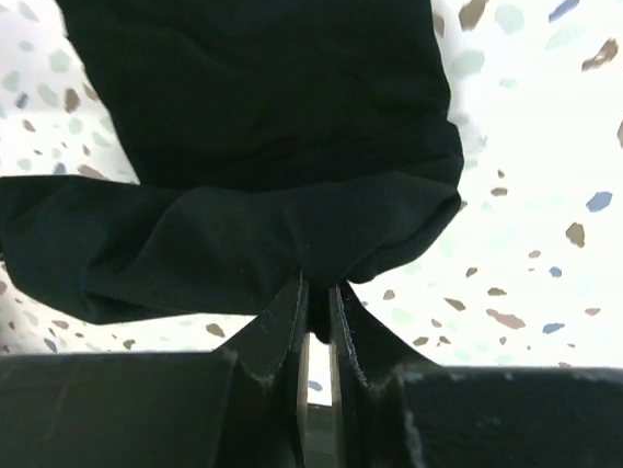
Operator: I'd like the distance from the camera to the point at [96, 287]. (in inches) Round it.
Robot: 7 inches
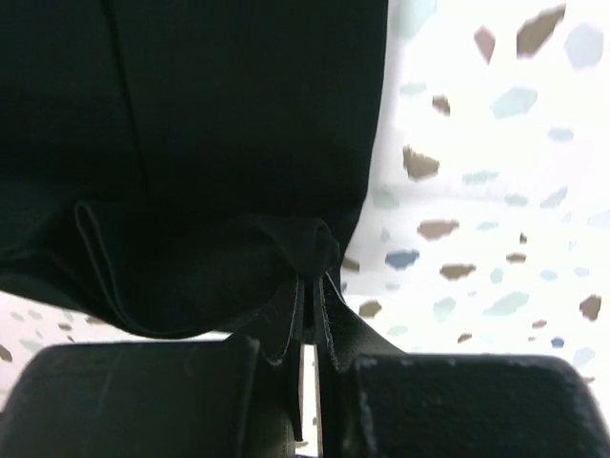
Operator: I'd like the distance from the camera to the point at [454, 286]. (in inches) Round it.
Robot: 9 inches
